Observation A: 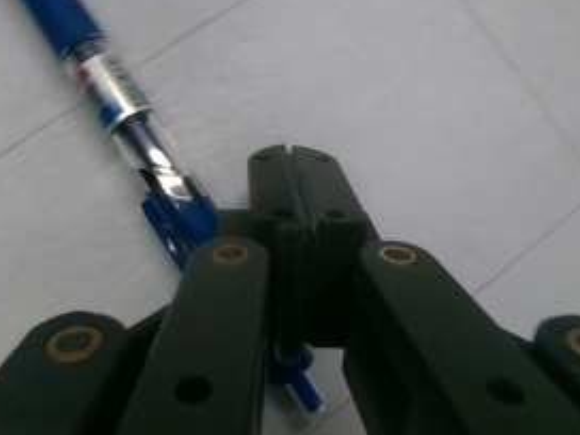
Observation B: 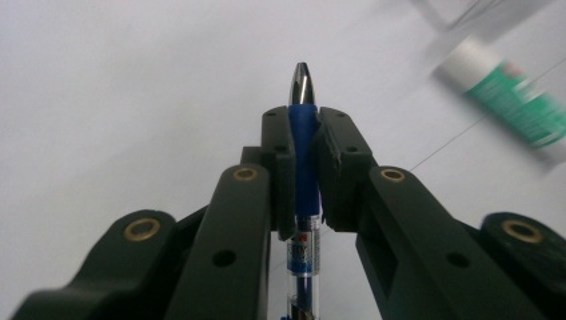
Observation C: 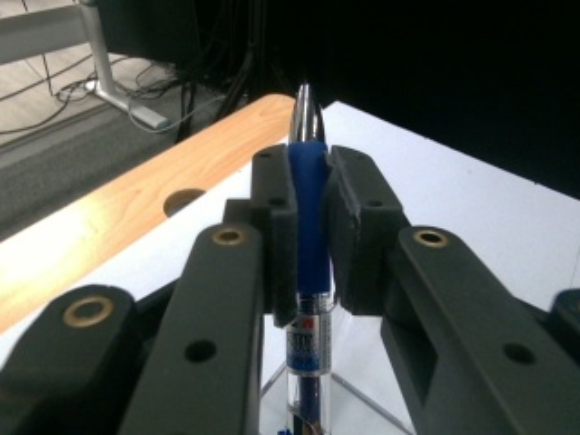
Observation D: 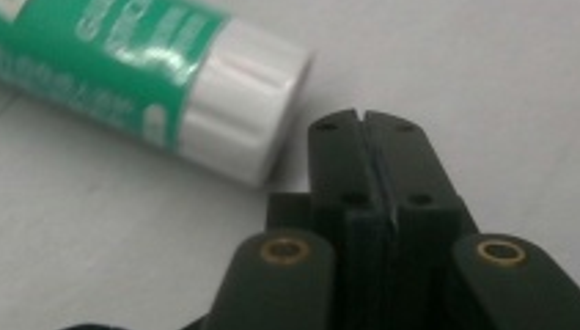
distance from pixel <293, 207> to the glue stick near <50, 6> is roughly 1.9 inches
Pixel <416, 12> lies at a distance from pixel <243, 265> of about 3.1 inches.
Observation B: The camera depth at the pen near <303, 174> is 4.1 inches.
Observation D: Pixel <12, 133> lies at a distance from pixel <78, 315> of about 1.4 inches.
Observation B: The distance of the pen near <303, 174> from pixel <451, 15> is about 8.0 inches.
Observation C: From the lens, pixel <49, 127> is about 58.9 inches away.
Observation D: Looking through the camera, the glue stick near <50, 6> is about 3.7 inches away.
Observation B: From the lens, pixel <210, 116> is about 6.6 inches away.
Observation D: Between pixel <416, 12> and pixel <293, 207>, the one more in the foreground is pixel <293, 207>.
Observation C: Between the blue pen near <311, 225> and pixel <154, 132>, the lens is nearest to the blue pen near <311, 225>.
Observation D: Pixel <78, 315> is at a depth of 4.1 inches.
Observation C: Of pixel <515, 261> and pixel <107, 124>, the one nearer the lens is pixel <515, 261>.
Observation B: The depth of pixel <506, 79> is 6.9 inches.
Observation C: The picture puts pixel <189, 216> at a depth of 13.4 inches.
